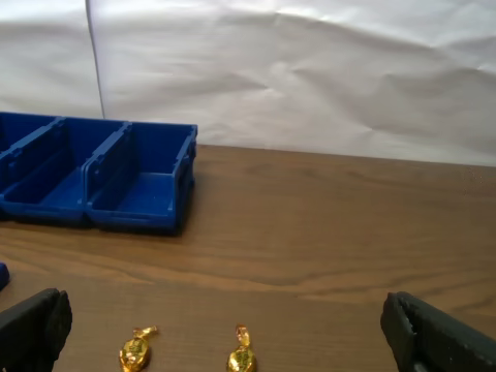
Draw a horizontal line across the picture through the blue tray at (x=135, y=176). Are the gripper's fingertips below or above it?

below

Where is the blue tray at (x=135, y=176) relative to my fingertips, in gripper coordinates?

left by 5.6 in, then down by 5.5 in, then forward by 14.2 in

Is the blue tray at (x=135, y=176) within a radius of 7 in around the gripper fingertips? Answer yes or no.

no

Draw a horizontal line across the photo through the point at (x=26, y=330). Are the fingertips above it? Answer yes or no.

yes

